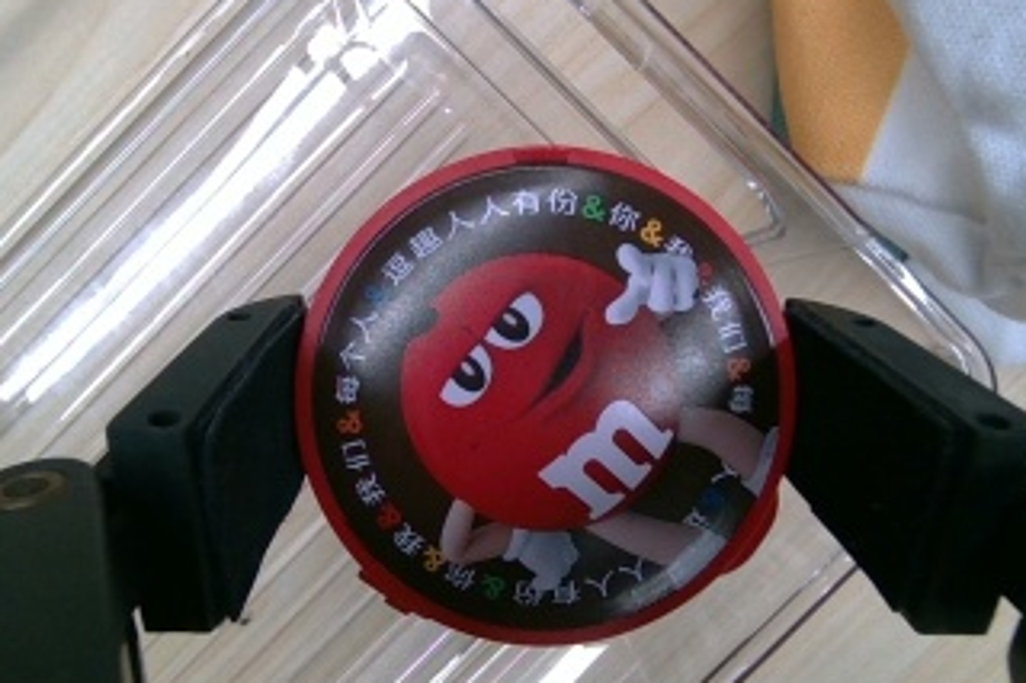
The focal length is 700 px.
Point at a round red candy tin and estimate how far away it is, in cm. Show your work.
Position in the image: (546, 386)
Edge pixels: (299, 396), (793, 396)
Span in pixels = 793 - 299 = 494 px
Actual span ~ 6.1 cm
Distance from the camera = focal length * actual span / span in pixels = 700 * 6.1 / 494 = 8.6 cm
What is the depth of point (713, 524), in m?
0.085
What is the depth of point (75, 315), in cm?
16.9
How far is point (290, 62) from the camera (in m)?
0.167
